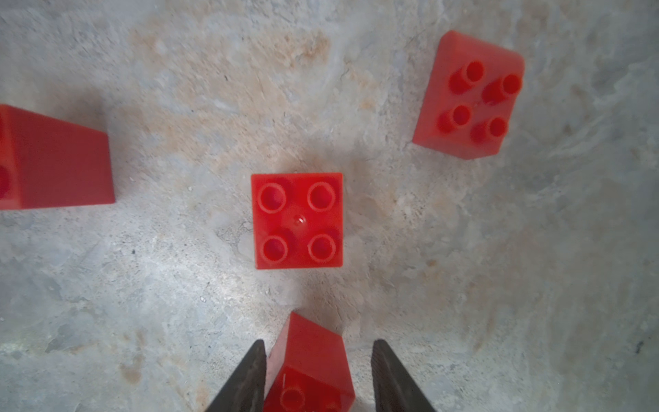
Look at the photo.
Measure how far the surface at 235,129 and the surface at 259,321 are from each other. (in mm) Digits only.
94
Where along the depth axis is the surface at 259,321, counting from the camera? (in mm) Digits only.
125
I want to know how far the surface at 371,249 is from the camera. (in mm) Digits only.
123
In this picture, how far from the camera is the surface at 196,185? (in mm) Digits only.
115
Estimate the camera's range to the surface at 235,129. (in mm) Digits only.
113
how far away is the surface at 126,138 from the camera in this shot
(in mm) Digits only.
111
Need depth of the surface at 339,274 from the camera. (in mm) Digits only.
124
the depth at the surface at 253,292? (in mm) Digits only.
123
